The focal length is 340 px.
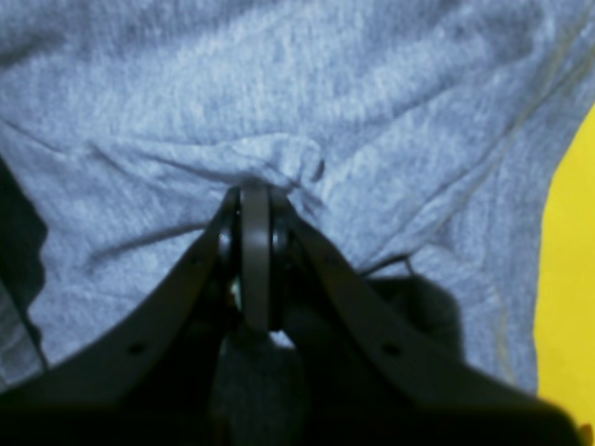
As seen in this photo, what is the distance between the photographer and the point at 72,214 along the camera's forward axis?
4.33 inches

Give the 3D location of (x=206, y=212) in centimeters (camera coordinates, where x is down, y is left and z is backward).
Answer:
(-0.3, 2.9, -10.7)

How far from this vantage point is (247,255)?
89 mm

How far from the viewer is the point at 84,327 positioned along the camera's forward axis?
10.9 cm

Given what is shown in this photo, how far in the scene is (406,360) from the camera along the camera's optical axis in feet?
0.186

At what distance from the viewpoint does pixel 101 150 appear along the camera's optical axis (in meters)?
0.109

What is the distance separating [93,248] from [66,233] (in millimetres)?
12

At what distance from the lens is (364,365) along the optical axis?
5.9 centimetres

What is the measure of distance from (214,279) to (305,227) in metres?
0.028

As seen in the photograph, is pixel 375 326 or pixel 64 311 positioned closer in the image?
pixel 375 326

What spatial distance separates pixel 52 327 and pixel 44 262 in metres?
0.023

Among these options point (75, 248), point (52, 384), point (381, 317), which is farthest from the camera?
point (75, 248)

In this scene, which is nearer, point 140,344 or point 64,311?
point 140,344

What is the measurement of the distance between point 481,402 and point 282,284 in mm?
53

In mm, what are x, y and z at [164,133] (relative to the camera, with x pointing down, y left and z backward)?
(-30, 45, -110)

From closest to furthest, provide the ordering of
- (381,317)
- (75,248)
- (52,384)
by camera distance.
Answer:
(52,384)
(381,317)
(75,248)

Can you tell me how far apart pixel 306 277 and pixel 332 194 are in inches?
1.44

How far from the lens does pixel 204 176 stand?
0.345 feet

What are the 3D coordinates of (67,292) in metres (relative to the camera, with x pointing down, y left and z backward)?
(0.024, 0.080, -0.110)

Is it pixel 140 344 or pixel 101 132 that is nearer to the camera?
pixel 140 344

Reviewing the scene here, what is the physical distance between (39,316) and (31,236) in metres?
0.028

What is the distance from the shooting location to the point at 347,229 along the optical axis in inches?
4.29

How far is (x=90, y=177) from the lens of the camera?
0.109 meters
